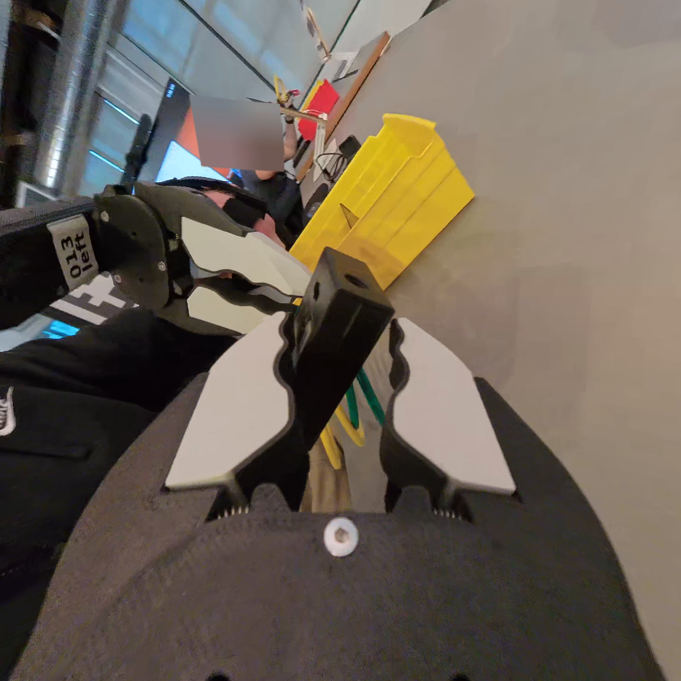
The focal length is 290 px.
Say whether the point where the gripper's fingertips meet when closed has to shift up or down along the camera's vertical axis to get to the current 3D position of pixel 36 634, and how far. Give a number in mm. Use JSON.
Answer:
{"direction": "down", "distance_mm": 53}

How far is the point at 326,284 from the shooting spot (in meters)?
0.113

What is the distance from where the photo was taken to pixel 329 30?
3669 millimetres

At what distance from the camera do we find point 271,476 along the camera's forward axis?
2.71 inches

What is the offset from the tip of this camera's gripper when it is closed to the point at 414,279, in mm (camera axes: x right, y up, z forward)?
(98, 71, 238)

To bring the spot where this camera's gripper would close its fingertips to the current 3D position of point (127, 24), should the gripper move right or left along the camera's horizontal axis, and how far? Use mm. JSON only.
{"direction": "left", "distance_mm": 2531}

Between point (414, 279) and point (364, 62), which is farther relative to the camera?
point (364, 62)

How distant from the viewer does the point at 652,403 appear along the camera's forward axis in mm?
158

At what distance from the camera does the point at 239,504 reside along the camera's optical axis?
6.5 centimetres

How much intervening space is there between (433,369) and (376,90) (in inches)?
54.94

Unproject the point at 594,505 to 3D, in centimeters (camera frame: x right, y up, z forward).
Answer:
(14.1, -9.1, 15.9)

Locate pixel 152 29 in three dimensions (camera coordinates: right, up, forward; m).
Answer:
(-2.274, 3.762, 3.453)

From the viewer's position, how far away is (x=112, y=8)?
9.526 feet

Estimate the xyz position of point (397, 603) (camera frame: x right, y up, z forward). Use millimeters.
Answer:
(8, -39, 42)

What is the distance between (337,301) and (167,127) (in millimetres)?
3915

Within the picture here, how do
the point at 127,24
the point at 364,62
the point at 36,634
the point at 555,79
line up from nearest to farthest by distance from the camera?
the point at 36,634, the point at 555,79, the point at 364,62, the point at 127,24

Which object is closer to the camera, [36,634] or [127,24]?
[36,634]

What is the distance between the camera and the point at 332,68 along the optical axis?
3123mm

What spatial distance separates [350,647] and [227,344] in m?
0.466

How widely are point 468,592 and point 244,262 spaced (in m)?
0.168

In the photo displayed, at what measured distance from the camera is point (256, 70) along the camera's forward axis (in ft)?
12.474

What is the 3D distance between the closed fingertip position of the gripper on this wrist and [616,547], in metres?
0.182

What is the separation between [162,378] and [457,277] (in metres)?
0.442

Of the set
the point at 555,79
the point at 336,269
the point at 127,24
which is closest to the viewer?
the point at 336,269

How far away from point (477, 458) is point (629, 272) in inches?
8.63

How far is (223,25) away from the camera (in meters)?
3.522
